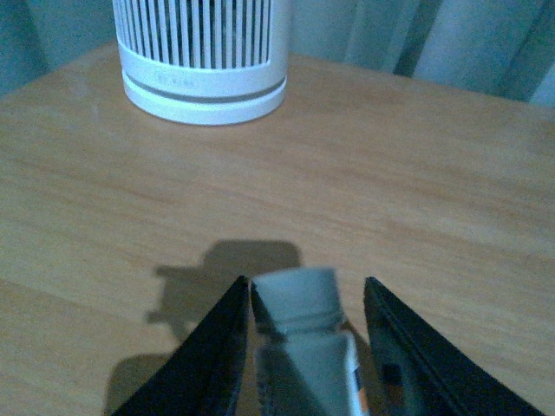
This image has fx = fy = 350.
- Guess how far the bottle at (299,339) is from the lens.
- approximately 8.5 centimeters
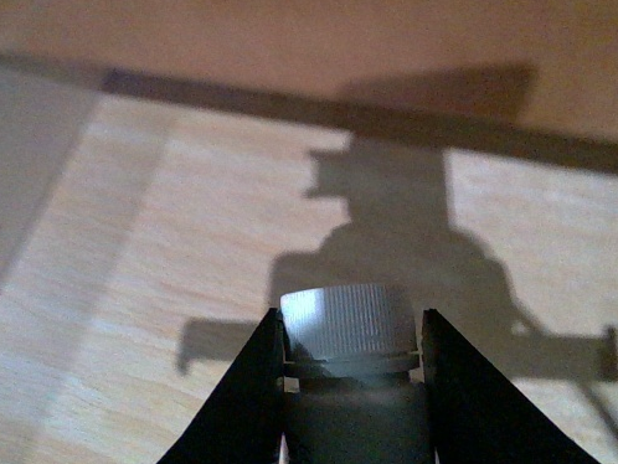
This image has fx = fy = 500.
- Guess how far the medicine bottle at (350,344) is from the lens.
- approximately 8.7 centimeters
